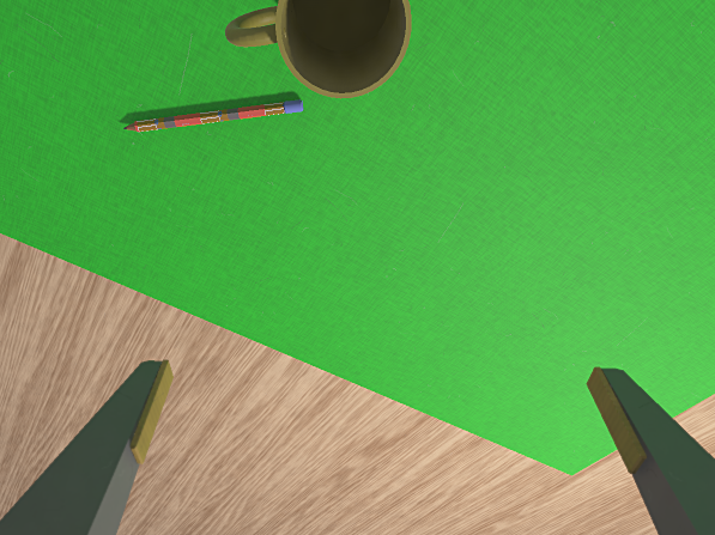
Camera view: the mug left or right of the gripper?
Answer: Easy: left.
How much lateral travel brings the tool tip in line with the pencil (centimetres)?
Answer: Best guess: 10.9 cm to the left.
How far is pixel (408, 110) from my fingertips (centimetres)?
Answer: 31.8 cm, roughly.
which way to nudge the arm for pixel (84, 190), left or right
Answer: Left, I think.
